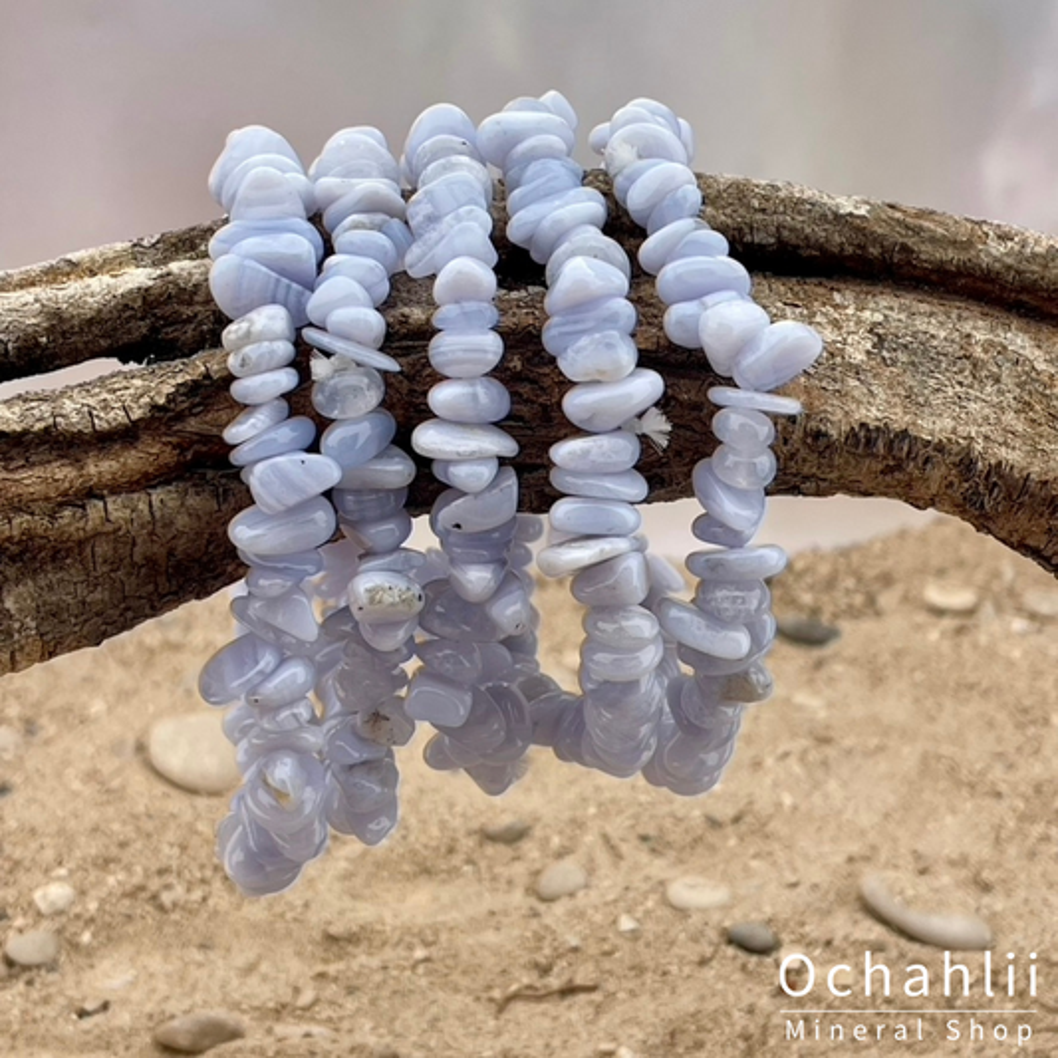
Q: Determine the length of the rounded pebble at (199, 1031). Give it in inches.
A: 0.4
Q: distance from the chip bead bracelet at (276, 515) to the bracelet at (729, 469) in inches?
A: 1.6
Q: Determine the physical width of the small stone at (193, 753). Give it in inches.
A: 0.5
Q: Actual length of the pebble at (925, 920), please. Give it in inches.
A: 0.7
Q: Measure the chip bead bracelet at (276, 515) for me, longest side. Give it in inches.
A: 2.7
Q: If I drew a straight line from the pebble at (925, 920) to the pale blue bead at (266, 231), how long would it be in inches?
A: 5.1
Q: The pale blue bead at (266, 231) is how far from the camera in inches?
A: 7.0
